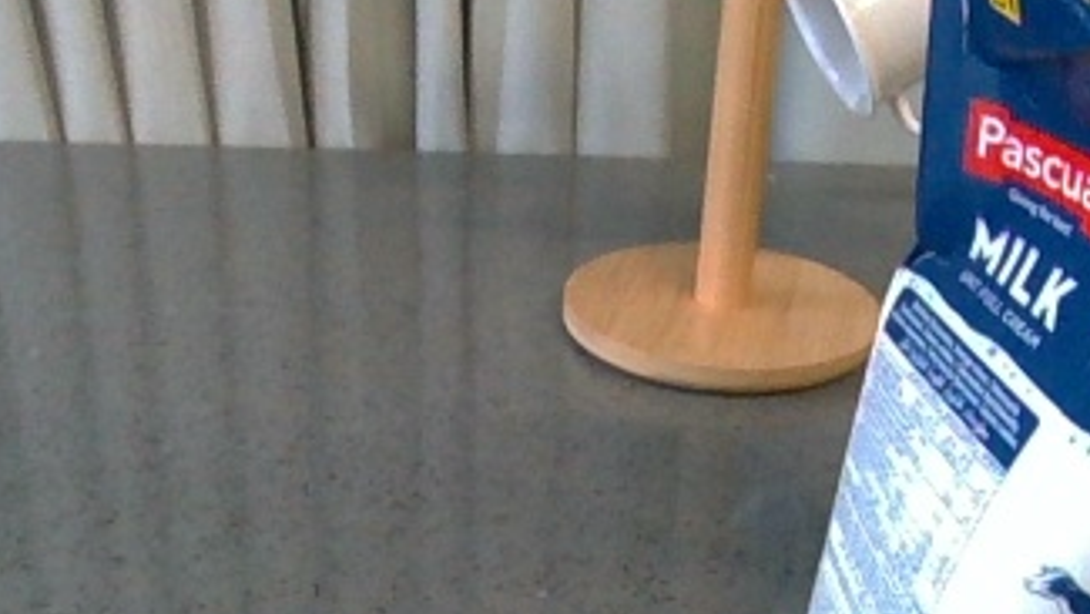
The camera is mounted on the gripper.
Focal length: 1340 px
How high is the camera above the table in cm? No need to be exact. It's 22 centimeters up.
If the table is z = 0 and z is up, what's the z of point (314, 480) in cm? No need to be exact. It's 0 centimeters up.
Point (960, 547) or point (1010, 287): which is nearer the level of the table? Point (960, 547) is lower.
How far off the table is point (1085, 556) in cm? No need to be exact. Its height is 9 centimeters.
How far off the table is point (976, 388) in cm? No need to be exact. Its height is 10 centimeters.
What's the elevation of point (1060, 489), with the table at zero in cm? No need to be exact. Its height is 10 centimeters.
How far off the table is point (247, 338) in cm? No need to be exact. Its height is 0 centimeters.
